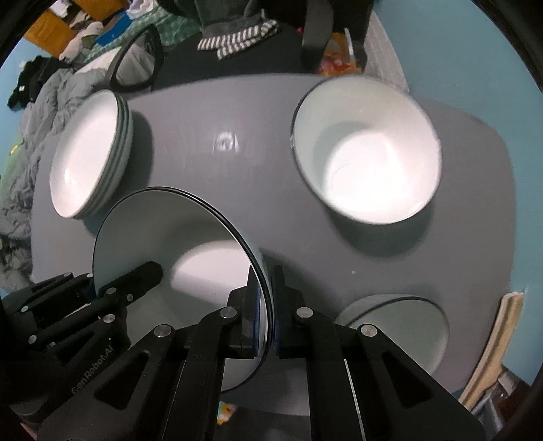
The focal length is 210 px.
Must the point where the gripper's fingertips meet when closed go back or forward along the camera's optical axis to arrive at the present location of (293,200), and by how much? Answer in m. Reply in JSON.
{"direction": "forward", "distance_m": 0.049}

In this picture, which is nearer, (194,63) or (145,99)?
(145,99)

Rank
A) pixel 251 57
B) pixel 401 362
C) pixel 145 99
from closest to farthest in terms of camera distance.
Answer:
pixel 401 362 → pixel 145 99 → pixel 251 57

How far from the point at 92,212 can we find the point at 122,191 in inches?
1.89

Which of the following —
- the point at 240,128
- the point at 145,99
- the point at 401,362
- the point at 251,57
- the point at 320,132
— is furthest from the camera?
the point at 251,57

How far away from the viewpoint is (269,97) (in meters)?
0.189

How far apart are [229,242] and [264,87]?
6.53 inches

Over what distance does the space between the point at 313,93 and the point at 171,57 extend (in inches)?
26.38

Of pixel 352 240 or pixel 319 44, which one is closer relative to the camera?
pixel 352 240

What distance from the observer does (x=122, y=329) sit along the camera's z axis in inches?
3.38

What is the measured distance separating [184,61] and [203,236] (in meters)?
0.635

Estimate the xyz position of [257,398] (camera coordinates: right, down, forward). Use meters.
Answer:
(-0.007, 0.200, 0.171)

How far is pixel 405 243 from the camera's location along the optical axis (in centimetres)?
15.7

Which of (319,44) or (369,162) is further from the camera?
(319,44)

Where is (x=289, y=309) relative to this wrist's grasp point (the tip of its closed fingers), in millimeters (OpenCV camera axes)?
(10, 2, -45)

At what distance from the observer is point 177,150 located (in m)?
0.203

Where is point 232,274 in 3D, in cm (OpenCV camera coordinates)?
(-2.1, 3.6, 13.5)

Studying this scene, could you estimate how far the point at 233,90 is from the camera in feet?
0.644

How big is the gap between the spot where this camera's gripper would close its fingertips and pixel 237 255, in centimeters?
2.3

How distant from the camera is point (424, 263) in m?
0.151

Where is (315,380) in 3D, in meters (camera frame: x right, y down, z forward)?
(0.015, 0.047, 0.046)

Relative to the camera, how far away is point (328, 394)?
0.040 m

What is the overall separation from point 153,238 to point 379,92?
0.198 meters

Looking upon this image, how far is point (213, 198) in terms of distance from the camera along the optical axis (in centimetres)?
19.2

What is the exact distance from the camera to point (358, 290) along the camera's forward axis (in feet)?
0.535

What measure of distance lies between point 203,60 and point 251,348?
67.0cm

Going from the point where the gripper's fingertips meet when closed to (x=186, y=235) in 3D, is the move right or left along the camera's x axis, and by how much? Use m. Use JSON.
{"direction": "left", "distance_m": 0.056}
